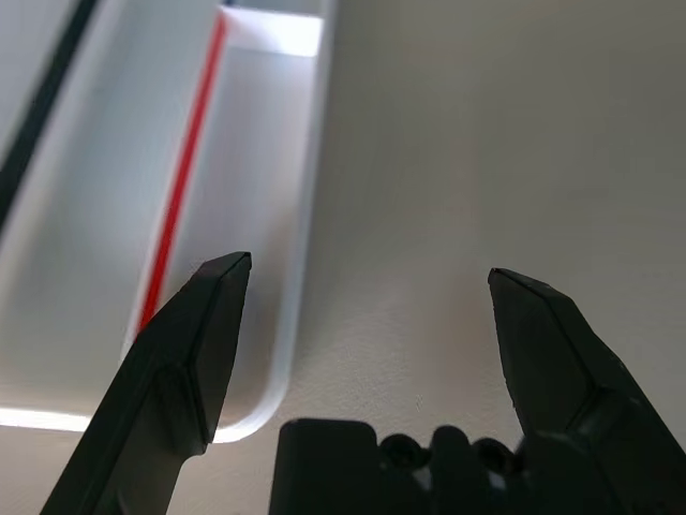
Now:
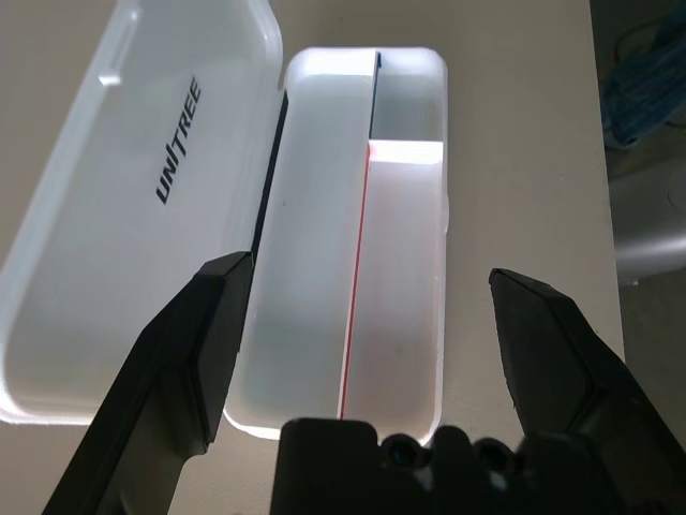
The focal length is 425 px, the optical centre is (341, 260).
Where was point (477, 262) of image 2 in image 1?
hidden
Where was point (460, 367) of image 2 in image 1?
hidden
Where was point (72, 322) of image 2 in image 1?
out of view
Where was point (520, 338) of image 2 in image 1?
on the gripper
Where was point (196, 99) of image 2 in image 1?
out of view
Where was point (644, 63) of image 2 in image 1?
out of view
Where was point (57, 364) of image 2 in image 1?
out of view
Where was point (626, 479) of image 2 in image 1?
on the gripper
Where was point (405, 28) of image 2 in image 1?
out of view
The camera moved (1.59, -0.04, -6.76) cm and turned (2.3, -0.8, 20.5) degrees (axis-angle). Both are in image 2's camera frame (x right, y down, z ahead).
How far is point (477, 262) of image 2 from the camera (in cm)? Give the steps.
Same point in image 1: hidden, so can't triangulate
Depth by eye ≈ 18.8 cm
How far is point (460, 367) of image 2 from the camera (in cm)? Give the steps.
Same point in image 1: hidden, so can't triangulate
Depth by eye ≈ 17.1 cm
